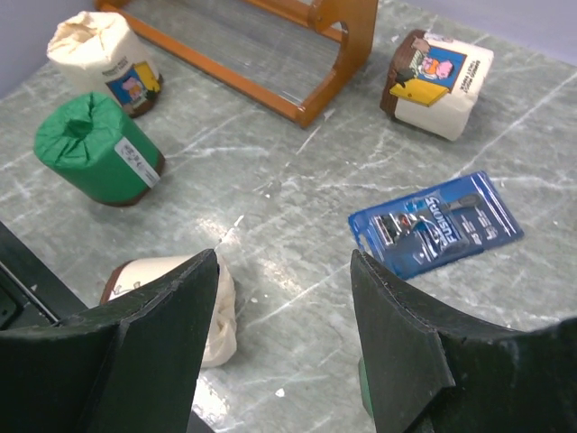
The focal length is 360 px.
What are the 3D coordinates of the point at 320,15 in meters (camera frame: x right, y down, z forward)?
(0.029, -0.225, 0.398)

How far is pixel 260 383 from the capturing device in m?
0.39

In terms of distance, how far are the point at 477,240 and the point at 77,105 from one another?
0.52 metres

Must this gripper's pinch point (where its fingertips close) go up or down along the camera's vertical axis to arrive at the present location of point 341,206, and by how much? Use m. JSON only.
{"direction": "up", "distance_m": 0.030}

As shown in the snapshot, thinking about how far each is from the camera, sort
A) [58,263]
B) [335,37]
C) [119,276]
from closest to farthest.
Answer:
[119,276]
[58,263]
[335,37]

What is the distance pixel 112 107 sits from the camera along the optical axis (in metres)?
0.43

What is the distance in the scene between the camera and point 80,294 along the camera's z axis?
453 millimetres

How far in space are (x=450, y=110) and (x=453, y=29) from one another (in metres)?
0.26

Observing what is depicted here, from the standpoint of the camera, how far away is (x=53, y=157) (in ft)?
1.33

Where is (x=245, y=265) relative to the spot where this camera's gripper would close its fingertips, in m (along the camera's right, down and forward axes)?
(-0.057, 0.046, 0.301)

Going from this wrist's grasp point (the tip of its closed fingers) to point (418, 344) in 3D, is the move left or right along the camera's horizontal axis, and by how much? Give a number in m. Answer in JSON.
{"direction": "right", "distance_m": 0.028}

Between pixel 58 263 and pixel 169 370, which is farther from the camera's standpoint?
pixel 58 263

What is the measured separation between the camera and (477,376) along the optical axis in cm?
5.0

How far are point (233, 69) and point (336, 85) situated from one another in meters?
0.18

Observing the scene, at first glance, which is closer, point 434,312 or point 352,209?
point 434,312

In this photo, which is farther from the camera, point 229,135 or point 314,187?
point 229,135

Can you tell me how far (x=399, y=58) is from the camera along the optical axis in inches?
17.51

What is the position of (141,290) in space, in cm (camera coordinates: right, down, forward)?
(-4.2, 2.1, 9.8)

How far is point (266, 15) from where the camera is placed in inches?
25.42

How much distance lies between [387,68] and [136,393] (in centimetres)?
59.4

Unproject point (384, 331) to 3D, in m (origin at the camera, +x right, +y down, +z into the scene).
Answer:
(0.023, 0.030, 0.091)

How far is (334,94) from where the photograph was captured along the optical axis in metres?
0.55

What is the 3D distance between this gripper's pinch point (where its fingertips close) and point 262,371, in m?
0.29

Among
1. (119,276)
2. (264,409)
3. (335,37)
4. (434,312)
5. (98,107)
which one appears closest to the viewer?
(434,312)

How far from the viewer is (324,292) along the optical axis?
42.7cm

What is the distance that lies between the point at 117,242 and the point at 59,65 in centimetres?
25.9

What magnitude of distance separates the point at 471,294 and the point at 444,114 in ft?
0.73
